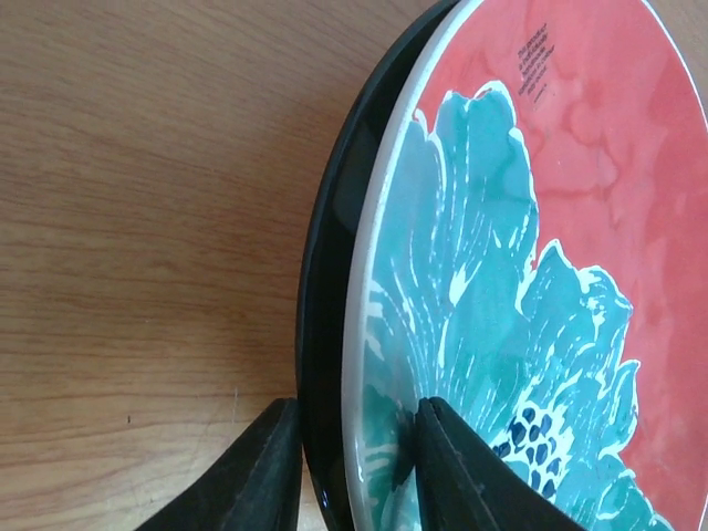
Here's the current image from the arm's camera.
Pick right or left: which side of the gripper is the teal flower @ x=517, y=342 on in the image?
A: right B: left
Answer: A: right
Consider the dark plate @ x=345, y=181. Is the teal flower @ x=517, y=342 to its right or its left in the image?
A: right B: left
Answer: A: right
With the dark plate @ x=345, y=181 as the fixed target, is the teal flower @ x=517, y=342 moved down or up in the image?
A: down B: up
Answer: B: up
